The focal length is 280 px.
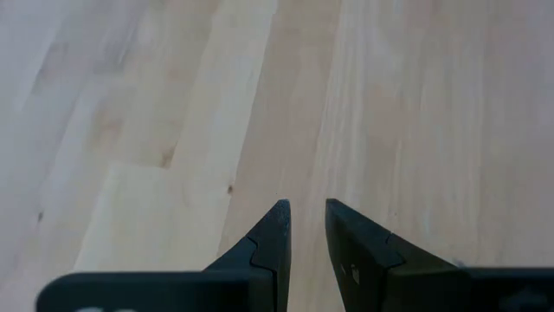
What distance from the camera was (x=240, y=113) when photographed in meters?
0.189

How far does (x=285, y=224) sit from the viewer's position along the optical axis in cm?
8.3

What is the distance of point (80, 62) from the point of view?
8.79 inches

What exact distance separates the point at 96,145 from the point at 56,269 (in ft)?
0.276

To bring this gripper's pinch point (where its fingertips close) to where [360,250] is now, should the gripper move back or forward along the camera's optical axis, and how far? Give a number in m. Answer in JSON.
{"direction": "back", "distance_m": 0.039}

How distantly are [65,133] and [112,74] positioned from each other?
0.183ft

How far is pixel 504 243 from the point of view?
14.5 centimetres

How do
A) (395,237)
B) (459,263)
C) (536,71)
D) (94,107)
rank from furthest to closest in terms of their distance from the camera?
(94,107) → (536,71) → (459,263) → (395,237)

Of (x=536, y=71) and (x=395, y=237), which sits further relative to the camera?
(x=536, y=71)

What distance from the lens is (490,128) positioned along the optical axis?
0.531ft

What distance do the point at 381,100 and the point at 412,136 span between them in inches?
1.17

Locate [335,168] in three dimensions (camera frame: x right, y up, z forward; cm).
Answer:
(3.4, -0.6, 16.9)

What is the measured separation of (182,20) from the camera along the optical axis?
0.219 meters

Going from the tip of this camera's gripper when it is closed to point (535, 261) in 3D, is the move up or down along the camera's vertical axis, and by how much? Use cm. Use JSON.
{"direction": "down", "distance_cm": 3.3}

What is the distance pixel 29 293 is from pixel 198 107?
160 mm

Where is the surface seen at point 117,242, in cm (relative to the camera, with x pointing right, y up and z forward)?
(-10.3, -5.3, 17.7)

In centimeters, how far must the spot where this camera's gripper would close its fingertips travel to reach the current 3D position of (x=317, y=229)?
5.7

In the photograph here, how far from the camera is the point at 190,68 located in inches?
8.09

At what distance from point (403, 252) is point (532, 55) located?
18.5 cm

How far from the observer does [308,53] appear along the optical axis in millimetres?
194

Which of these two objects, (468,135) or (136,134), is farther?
(136,134)

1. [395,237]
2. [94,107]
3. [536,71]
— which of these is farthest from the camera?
[94,107]

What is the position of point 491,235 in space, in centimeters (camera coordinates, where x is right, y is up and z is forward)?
(11.2, -4.0, 14.7)

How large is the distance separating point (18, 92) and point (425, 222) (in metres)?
0.313

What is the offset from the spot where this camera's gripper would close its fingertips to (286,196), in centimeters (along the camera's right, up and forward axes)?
(-0.6, -0.3, 6.0)

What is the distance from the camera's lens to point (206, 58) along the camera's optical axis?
0.206 m

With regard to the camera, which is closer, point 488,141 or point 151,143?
point 488,141
